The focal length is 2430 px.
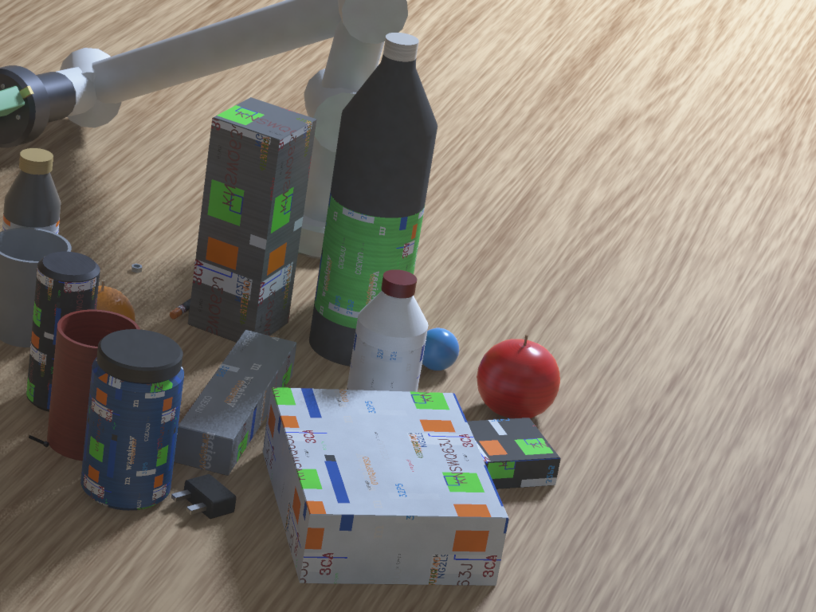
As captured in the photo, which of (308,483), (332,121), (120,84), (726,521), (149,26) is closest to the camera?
(308,483)

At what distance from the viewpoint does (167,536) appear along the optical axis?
1.95 metres

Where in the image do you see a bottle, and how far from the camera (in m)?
[374, 195], 2.182 m

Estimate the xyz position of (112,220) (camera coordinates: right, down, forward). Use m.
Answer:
(-0.300, -0.087, 2.467)

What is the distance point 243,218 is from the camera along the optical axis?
2.22 m

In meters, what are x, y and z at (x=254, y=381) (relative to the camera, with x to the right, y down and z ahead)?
(-0.135, 0.066, 2.131)

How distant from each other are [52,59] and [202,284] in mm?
671

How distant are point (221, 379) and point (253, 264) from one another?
147 mm

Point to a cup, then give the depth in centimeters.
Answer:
(22, 279), 216.0 centimeters

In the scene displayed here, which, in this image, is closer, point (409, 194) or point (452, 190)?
point (409, 194)

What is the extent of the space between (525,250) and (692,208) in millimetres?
261

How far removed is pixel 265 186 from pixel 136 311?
0.20 meters

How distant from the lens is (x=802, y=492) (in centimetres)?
217.0

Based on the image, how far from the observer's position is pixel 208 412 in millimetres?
2070

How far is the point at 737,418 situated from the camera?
2280mm

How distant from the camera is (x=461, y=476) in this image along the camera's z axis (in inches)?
77.84

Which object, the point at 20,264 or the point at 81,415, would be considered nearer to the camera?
the point at 81,415

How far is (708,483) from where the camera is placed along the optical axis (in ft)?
7.09

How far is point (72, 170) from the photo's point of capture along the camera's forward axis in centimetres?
256.2
